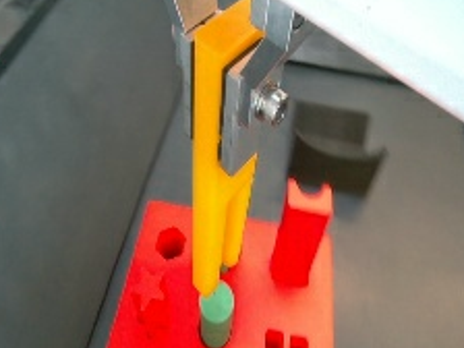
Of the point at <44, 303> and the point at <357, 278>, the point at <357, 278> is lower.
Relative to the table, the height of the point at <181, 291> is five centimetres.
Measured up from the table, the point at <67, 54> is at fourteen centimetres.
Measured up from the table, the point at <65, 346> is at three centimetres.
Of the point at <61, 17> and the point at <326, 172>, the point at <326, 172> is lower.
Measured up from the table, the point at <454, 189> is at zero centimetres.
